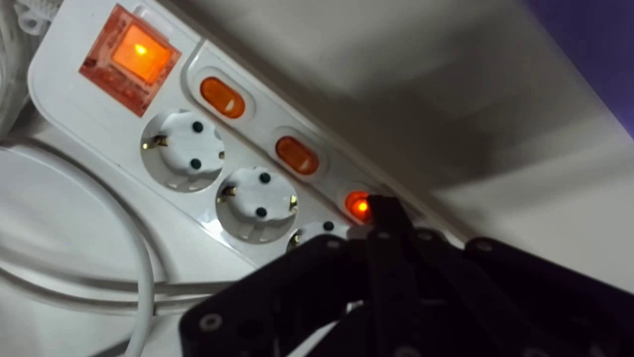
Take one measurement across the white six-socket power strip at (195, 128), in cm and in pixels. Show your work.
Real size ≈ 15.6 cm
Endpoints: (52, 23), (338, 234)
Size in pixels = √((338 - 52)² + (234 - 23)²) = 355 px
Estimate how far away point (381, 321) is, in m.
0.08
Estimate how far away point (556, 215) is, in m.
0.21
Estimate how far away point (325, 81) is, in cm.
19.5
